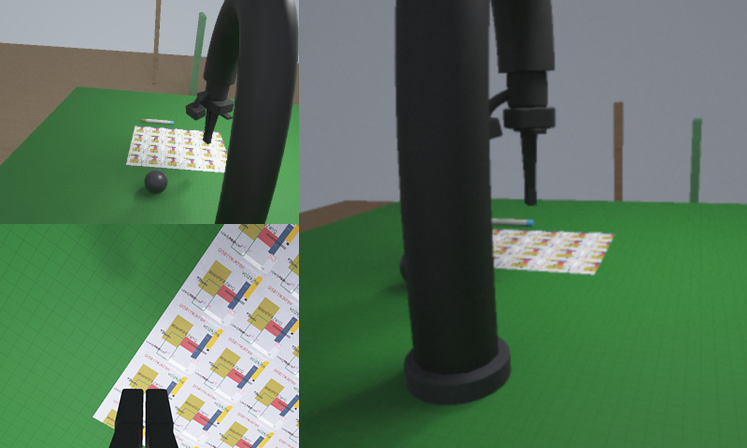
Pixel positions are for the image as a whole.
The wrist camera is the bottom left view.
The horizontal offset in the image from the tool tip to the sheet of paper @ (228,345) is 75 mm to the right.
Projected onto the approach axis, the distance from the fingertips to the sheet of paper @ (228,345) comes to 94 mm.
